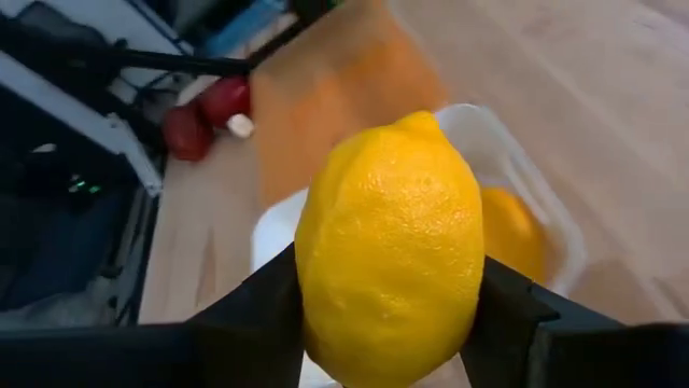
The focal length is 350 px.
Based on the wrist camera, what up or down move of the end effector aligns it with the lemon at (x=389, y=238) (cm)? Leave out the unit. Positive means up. 2.2
